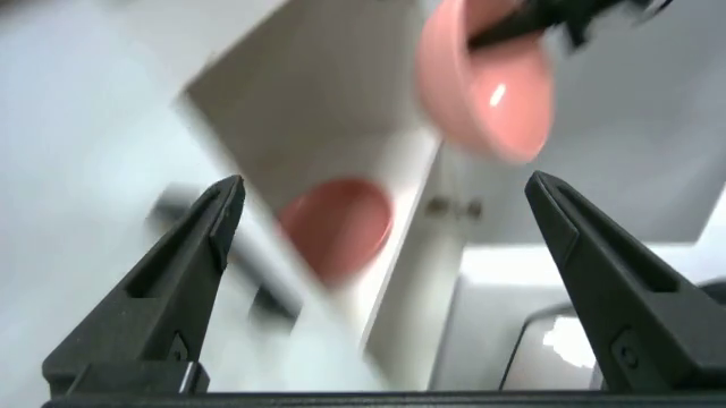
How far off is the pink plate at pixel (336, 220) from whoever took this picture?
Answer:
About 48.3 cm from the camera.
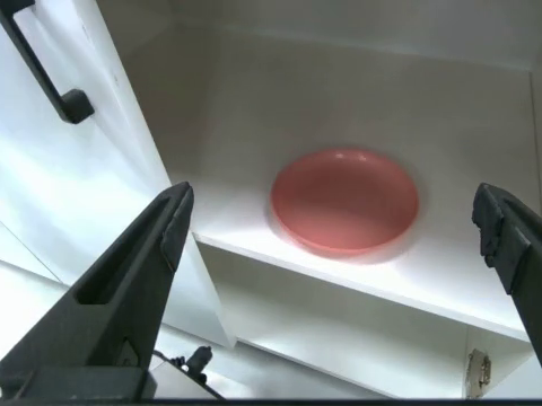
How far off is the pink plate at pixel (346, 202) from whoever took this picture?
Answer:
About 40.5 cm from the camera.
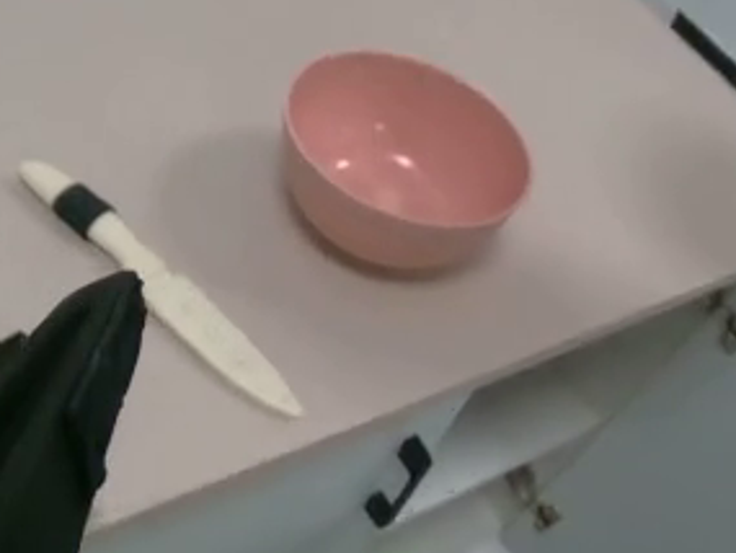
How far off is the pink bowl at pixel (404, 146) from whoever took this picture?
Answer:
About 52.4 cm from the camera.
